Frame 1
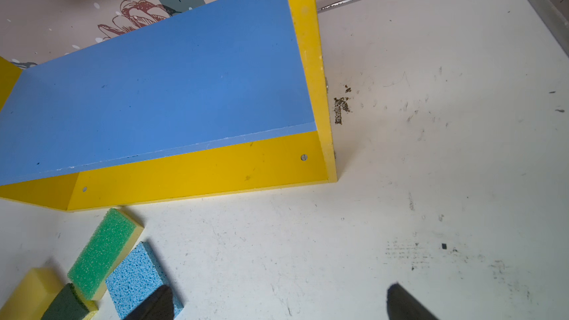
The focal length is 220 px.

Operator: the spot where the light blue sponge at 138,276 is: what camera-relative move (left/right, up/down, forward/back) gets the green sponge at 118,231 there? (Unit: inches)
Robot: Right by 2.1 inches; down by 2.1 inches; back by 1.3 inches.
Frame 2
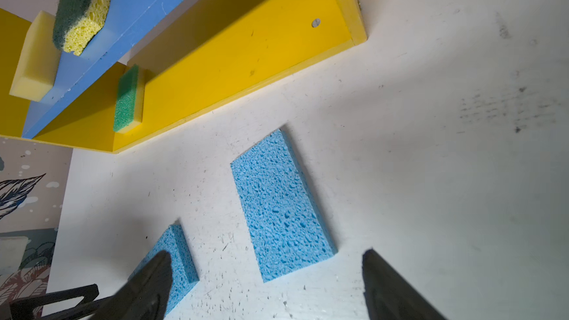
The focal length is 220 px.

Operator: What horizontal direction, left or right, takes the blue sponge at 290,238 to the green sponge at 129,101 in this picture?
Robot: Left.
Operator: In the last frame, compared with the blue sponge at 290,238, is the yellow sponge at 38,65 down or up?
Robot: Up.
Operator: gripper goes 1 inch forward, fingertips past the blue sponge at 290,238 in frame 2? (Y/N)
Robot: N.
